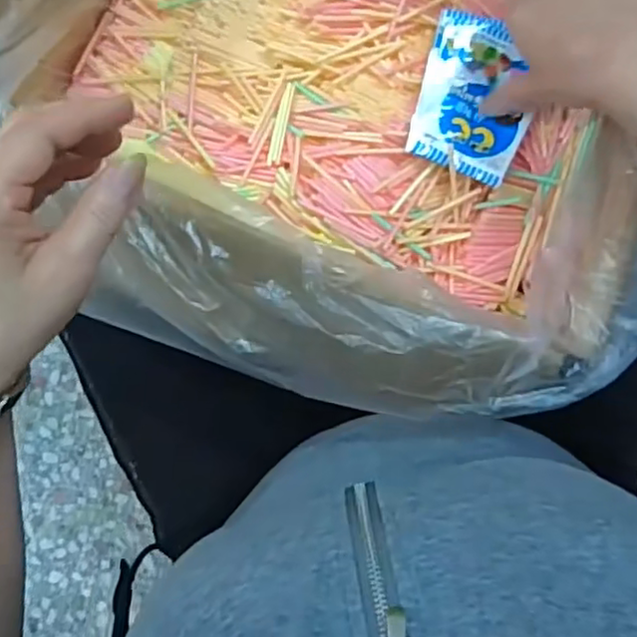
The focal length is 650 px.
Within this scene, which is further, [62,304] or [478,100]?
[478,100]

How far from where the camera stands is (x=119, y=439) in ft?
1.857

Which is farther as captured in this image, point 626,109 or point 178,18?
point 178,18

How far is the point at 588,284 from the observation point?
39.0 centimetres

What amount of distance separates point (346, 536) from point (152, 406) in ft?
1.083

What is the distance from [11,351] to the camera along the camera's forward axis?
10.72 inches

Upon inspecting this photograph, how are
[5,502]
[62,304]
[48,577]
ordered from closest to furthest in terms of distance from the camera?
1. [62,304]
2. [5,502]
3. [48,577]

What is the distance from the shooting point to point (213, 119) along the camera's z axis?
49.7cm

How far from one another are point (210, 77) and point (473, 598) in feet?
1.359

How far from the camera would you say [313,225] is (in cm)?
46.6

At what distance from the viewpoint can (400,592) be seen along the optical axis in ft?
0.786

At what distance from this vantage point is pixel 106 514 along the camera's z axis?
1.101m

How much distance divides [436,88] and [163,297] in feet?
0.823

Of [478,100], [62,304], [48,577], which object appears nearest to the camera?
[62,304]

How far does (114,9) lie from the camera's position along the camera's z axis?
1.666ft

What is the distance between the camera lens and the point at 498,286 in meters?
0.481

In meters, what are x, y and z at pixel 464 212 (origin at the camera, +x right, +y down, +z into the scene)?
(0.107, -0.079, 0.476)

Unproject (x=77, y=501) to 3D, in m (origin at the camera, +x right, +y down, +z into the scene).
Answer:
(-0.404, 0.303, 1.098)

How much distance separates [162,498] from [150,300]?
0.761 ft

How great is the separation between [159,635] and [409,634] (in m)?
0.096

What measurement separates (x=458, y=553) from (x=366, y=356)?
0.397ft

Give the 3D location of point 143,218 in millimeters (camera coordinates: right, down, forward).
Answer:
(-102, -59, 370)

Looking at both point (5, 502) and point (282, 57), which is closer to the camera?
point (5, 502)
